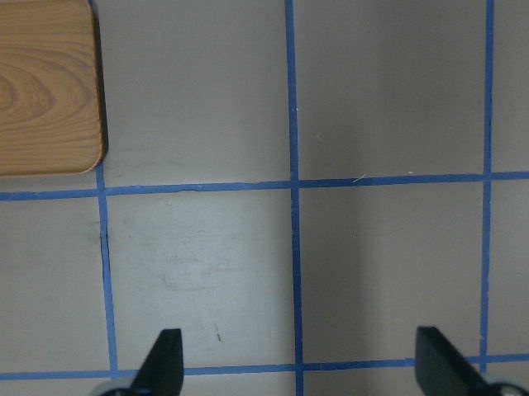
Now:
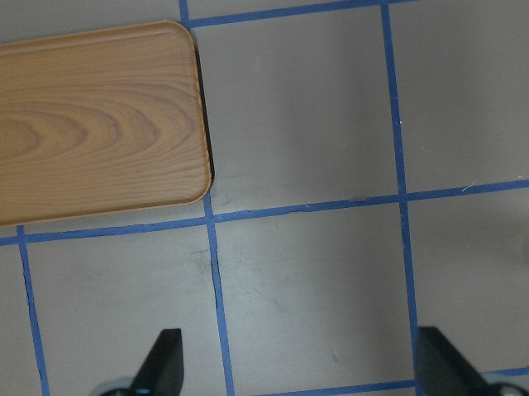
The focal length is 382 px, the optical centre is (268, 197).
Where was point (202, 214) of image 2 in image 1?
[94, 186]
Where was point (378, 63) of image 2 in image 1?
[278, 48]
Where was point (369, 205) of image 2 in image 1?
[260, 189]
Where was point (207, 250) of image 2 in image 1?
[97, 222]
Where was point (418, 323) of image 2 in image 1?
[302, 309]
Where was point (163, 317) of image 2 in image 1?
[50, 285]
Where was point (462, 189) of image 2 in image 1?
[353, 180]
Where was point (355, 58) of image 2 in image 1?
[255, 41]
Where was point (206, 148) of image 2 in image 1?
[98, 120]
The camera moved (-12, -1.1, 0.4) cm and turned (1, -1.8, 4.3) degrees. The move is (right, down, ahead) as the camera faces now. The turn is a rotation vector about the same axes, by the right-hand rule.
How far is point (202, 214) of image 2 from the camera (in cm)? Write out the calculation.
In image 1: (94, 186)
Lens distortion: small
Without the rotation = (94, 186) rotated by (-1, 1.8, -4.3) degrees = (108, 205)
Shift in x = 108 − 202 = -94 px
Pixels from centre = 108 − 268 = -160 px
Depth = (focal length × move right − pixels from centre × move ahead) / shift = (382 × (-12) − (-160) × 0.4) / (-94) = (-4584 − (-64)) / (-94) = -4520 / (-94) = 48.1 cm
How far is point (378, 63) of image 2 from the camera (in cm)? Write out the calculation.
In image 1: (278, 48)
Lens distortion: small
Without the rotation = (278, 48) rotated by (-1, 1.8, -4.3) degrees = (279, 55)
Shift in x = 279 − 378 = -99 px
Pixels from centre = 279 − 268 = 11 px
Depth = (focal length × move right − pixels from centre × move ahead) / shift = (382 × (-12) − 11 × 0.4) / (-99) = (-4584 − 4.4) / (-99) = -4588.4 / (-99) = 46.3 cm
